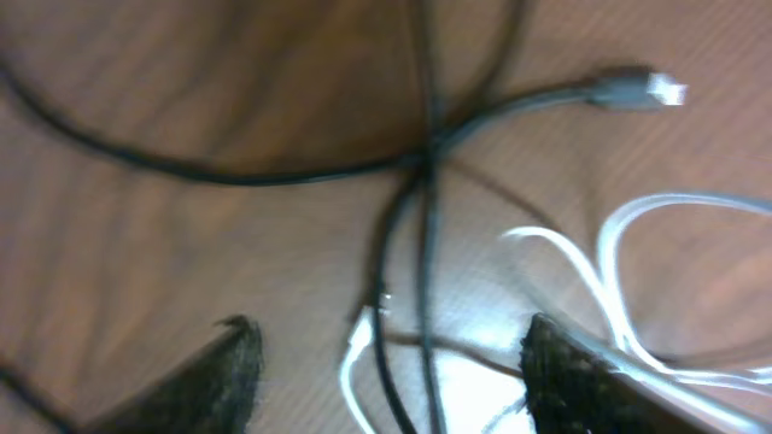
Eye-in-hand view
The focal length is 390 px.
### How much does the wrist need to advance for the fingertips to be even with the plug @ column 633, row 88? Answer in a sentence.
Only counting the approach direction, the plug @ column 633, row 88 is forward of the fingertip plane by 7.8 cm.

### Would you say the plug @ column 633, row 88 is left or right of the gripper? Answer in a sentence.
The lateral correction needed for the plug @ column 633, row 88 is to the right.

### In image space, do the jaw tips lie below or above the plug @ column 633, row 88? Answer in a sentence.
The jaw tips appear below the plug @ column 633, row 88 in the shot.

